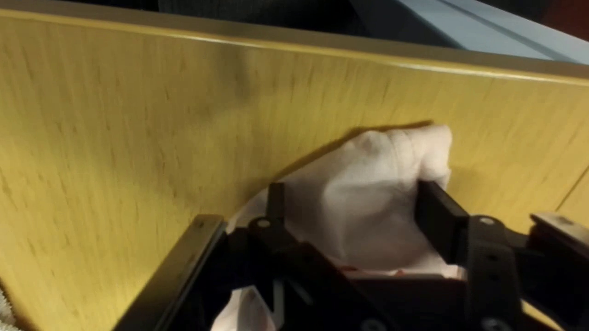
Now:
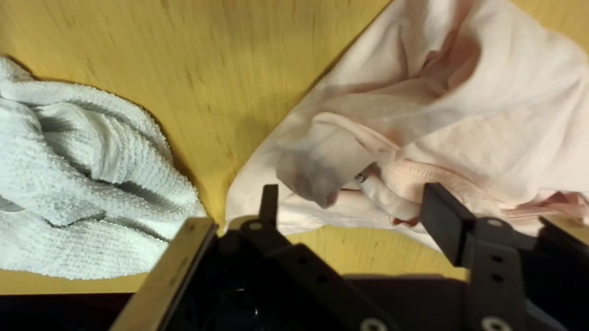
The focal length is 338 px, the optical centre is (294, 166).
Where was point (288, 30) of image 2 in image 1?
[131, 228]
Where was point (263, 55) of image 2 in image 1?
[107, 242]
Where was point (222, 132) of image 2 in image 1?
[65, 292]
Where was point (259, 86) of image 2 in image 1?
[103, 264]
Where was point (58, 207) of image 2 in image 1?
out of view
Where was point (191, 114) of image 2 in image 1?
[31, 274]
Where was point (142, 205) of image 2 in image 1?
out of view
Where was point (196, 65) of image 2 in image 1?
[36, 237]
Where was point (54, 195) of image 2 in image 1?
out of view
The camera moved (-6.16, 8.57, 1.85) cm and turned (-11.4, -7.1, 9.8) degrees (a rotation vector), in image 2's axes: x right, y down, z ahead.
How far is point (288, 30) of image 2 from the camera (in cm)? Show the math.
Match in image 1: (131, 228)
Lens distortion: small
With the camera's turn undone = (131, 228) rotated by (11.4, 7.1, -9.8) degrees = (189, 180)
Disparity in y = 180 - 30 = 150 px
Pixels from centre = 180 - 166 = 14 px
Depth = (focal length * move down - pixels from centre * move ahead) / disparity = (338 * 8.57 - 14 * 1.85) / 150 = (2896.66 - 25.9) / 150 = 2870.76 / 150 = 19.1 cm
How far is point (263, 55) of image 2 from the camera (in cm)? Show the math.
Match in image 1: (107, 242)
Lens distortion: small
With the camera's turn undone = (107, 242) rotated by (11.4, 7.1, -9.8) degrees = (172, 196)
Disparity in y = 196 - 55 = 141 px
Pixels from centre = 196 - 166 = 30 px
Depth = (focal length * move down - pixels from centre * move ahead) / disparity = (338 * 8.57 - 30 * 1.85) / 141 = (2896.66 - 55.5) / 141 = 2841.16 / 141 = 20.2 cm
